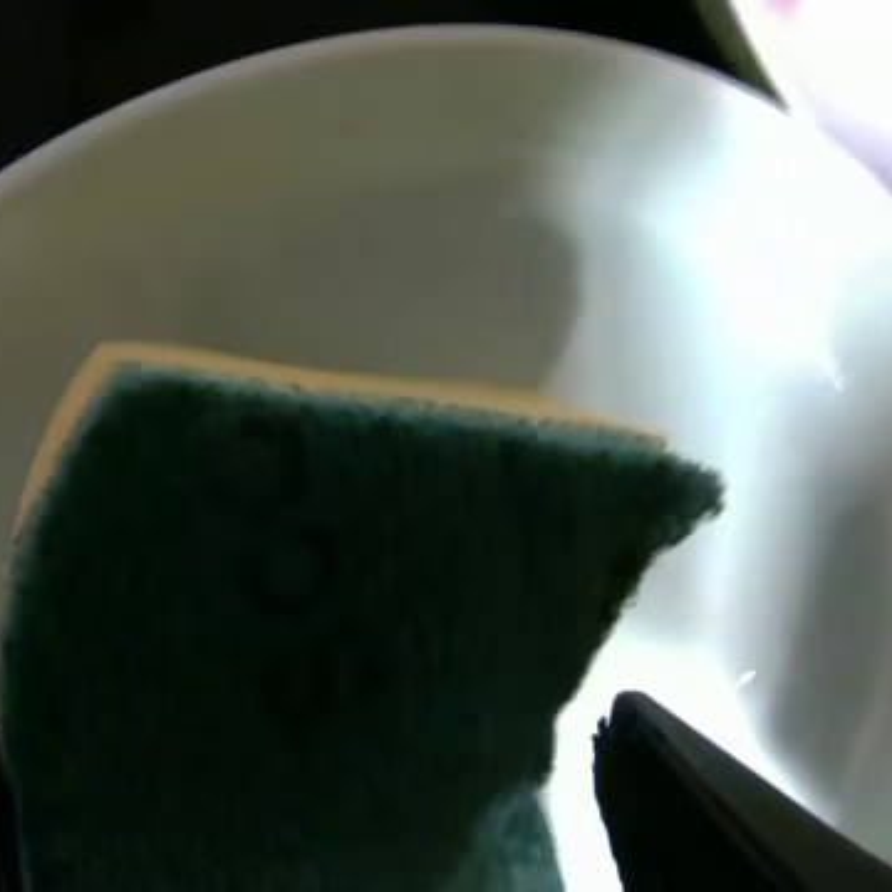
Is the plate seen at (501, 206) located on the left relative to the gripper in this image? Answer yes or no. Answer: No.
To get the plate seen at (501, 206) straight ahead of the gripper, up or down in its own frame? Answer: up
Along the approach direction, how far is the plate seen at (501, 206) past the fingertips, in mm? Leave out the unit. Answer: 35
